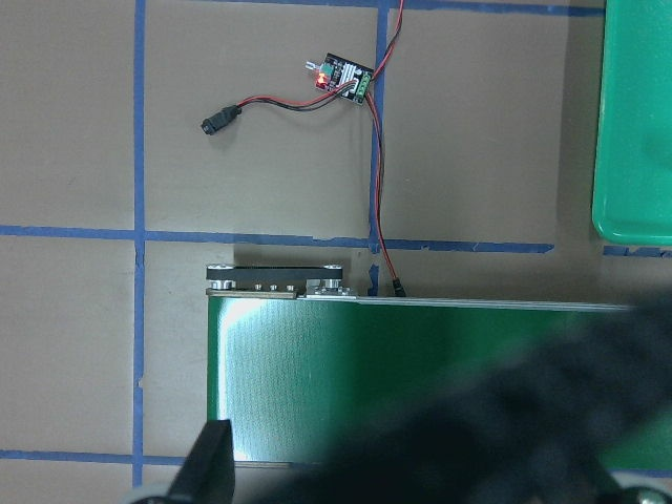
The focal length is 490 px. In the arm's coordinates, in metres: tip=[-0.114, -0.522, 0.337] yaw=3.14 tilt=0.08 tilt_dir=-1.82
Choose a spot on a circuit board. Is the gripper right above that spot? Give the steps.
Circuit board: at (347, 75)
Where the gripper would land: (349, 308)
Error right in the image ≈ 0.004 m
Error up in the image ≈ 0.223 m
Image right, in the arm's axes = (cos(yaw), sin(yaw)) = (cos(3.14), sin(3.14)) = (-1.000, 0.002)
Image up, in the arm's axes = (-sin(yaw), cos(yaw)) = (-0.002, -1.000)
Move = error right × image right + error up × image up = 0.004 × (-1.000, 0.002) + 0.223 × (-0.002, -1.000) = (-0.004, -0.223) m
Target = tip + move = (-0.114, -0.522) + (-0.004, -0.223) = (-0.118, -0.745) m
Distance to move = √((-0.004)² + (-0.223)²) = 0.223 m
Lined up (within 0.02 m)? 0.223 ≥ 0.02, so no
